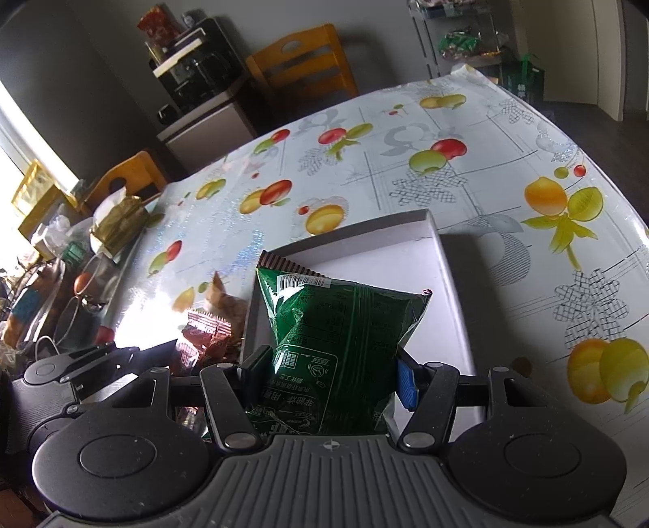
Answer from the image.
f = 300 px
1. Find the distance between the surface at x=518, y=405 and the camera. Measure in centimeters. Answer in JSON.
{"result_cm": 6.9}
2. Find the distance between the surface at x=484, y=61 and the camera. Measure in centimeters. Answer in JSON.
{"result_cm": 93.3}
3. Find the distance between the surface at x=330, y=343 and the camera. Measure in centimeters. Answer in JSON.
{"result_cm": 11.2}
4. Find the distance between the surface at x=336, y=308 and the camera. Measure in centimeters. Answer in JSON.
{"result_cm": 11.6}
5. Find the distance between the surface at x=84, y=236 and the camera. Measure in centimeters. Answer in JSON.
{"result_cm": 65.8}
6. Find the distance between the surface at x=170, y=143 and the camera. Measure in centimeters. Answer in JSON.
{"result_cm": 109.9}
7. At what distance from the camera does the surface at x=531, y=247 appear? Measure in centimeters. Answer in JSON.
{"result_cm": 25.0}
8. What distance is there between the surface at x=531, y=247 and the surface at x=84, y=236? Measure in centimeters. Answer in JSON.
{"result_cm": 100.8}
